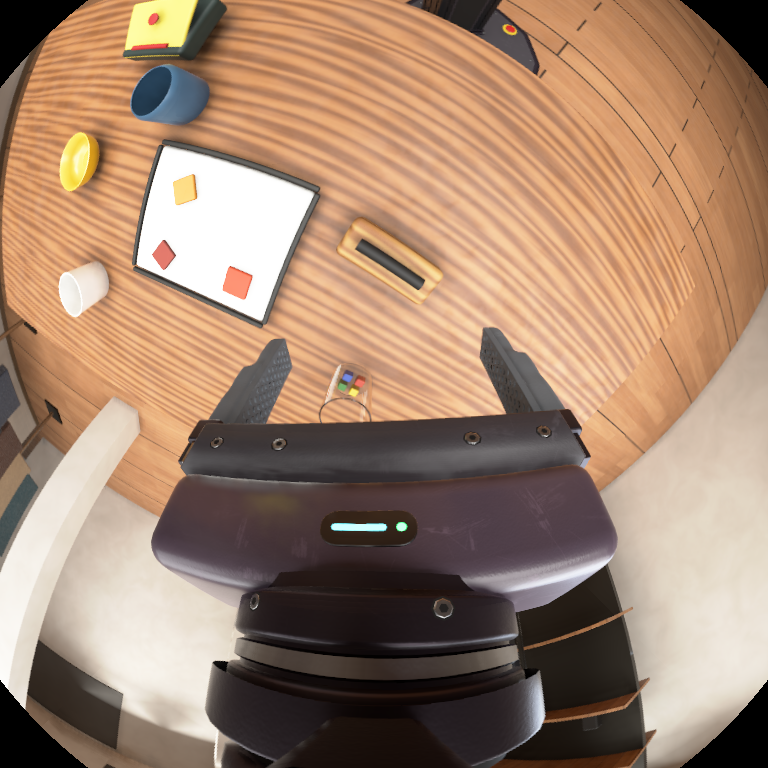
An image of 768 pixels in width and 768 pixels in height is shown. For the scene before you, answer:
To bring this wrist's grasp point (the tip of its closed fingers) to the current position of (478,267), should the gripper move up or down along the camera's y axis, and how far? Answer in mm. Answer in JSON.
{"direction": "up", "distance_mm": 136}

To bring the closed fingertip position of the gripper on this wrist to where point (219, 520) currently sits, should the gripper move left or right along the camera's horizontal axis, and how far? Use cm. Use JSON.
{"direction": "left", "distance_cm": 3.6}

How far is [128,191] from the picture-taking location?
0.262 m

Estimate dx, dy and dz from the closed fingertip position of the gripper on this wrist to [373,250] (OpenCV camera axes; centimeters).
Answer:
(-1.2, -13.0, 14.4)

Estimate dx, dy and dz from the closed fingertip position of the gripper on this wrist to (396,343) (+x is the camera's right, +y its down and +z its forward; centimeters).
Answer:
(1.9, -3.9, 26.8)

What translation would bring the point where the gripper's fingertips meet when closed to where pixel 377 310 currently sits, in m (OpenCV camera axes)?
(-0.009, -0.082, 0.238)

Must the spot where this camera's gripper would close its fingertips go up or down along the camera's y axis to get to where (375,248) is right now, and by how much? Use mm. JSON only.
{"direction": "up", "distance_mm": 133}

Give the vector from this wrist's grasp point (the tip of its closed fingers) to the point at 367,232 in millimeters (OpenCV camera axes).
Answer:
(-19, -154, 144)

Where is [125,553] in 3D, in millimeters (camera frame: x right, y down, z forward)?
(-3112, 2040, 2098)

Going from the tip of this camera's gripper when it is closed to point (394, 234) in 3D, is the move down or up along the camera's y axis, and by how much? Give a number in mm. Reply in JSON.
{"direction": "up", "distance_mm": 169}

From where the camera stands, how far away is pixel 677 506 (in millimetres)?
1357

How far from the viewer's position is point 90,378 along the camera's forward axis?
1456 mm

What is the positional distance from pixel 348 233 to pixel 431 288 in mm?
121

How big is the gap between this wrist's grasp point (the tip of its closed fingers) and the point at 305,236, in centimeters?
26.6

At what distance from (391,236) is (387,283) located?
0.193 feet

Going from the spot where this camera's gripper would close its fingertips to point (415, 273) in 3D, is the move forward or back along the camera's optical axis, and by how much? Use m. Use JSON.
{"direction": "forward", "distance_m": 0.165}

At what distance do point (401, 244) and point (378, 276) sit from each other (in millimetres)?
48

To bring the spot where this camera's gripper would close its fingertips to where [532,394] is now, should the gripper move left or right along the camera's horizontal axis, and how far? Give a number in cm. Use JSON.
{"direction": "right", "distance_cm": 5.8}

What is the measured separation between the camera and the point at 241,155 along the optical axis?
0.265 metres

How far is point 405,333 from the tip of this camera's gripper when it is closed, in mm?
266
